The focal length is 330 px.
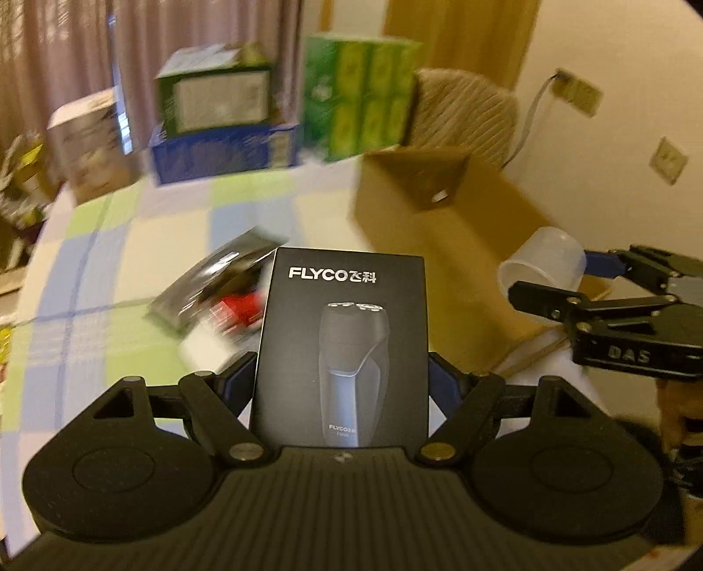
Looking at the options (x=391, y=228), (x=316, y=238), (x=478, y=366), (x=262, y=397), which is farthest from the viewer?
(x=316, y=238)

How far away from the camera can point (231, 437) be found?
0.064 metres

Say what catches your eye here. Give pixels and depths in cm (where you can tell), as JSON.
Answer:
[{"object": "green multipack", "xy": [360, 95], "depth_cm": 58.2}, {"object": "white box", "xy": [88, 141], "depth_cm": 41.4}, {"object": "open cardboard box", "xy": [440, 233]}, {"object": "black FLYCO shaver box", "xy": [343, 347]}, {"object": "green box", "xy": [215, 95], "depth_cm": 46.0}, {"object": "blue box", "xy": [224, 152], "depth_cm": 54.6}]

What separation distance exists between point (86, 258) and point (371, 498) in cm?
55.6

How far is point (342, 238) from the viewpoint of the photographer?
0.511 metres

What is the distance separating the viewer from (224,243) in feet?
1.545

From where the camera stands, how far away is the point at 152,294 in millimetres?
392

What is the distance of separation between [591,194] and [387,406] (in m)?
0.938

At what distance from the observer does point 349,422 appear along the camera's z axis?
0.120m

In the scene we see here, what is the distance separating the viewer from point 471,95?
30.43 inches

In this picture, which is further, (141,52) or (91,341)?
(141,52)

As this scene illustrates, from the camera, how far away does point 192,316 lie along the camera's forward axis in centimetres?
34.4

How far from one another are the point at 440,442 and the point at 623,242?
93.8 centimetres

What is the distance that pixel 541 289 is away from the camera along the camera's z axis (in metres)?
0.163

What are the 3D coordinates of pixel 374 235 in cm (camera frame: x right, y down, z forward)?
(4.5, -6.3, 47.1)

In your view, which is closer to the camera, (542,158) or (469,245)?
(469,245)

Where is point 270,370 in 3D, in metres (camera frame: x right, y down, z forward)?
(-0.030, 0.037, 0.129)

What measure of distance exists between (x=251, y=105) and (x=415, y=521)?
59.5 cm
